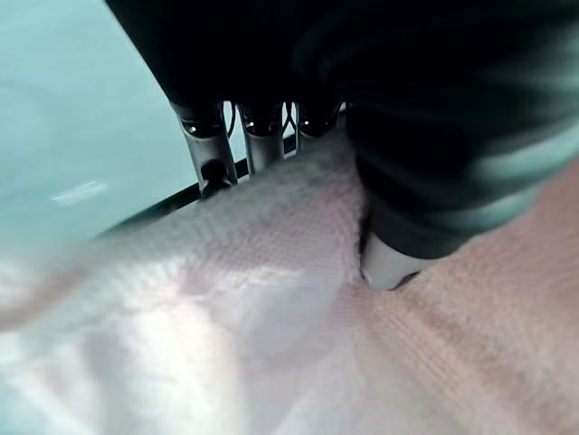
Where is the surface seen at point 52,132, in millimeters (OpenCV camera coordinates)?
(-164, -69, 191)

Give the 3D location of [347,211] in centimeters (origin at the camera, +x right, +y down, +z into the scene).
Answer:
(2.3, -1.0, 12.3)

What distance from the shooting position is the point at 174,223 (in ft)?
0.46

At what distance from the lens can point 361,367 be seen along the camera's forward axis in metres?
0.14

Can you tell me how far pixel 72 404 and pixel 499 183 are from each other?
0.677 feet

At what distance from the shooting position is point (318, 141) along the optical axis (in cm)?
12.4

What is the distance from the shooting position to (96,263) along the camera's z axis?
0.16 m

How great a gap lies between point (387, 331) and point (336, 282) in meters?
0.04

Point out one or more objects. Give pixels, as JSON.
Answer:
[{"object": "cloth", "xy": [270, 317]}]

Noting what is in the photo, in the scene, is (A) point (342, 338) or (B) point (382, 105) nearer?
(B) point (382, 105)

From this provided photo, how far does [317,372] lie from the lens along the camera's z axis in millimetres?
140

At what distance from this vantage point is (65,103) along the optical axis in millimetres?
194

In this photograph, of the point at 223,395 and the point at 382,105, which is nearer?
the point at 382,105

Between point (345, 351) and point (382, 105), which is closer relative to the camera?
point (382, 105)

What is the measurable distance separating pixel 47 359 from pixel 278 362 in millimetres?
123

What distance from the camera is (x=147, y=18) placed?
0.07 meters

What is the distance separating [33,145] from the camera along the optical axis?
0.19 m

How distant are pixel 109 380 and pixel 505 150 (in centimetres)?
18.8
